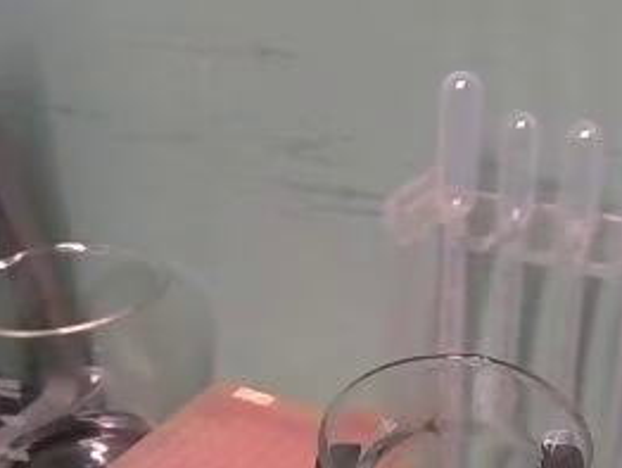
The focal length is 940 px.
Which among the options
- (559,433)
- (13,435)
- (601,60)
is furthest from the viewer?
(13,435)

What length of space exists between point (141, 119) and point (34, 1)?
0.262ft

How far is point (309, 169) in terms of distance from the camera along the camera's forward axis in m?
0.42

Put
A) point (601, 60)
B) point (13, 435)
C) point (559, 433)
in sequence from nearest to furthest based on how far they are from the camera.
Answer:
point (559, 433) → point (601, 60) → point (13, 435)

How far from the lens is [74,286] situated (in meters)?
0.47

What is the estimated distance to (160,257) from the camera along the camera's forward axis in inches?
19.22

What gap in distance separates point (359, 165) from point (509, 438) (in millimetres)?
252

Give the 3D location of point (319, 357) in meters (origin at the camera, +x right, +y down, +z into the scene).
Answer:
(0.005, 0.059, 0.457)

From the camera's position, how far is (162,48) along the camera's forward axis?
44.0cm

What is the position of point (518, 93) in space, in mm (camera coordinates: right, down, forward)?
(81, -55, 358)

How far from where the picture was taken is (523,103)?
358 mm

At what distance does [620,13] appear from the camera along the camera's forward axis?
32.8cm

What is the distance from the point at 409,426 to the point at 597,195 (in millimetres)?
203

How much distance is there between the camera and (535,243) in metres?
0.37

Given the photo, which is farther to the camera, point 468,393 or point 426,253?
point 426,253

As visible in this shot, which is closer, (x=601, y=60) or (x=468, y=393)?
(x=468, y=393)

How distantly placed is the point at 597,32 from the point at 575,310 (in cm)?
11.3

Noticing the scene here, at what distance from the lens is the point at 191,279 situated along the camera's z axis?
18.99 inches

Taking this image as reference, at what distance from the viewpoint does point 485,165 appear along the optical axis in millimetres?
372

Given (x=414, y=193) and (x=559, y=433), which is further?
(x=414, y=193)

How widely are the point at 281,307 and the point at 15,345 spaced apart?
0.12m

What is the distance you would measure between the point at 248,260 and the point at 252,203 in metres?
0.03

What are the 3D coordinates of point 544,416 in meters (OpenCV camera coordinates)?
(0.041, 0.032, 0.161)
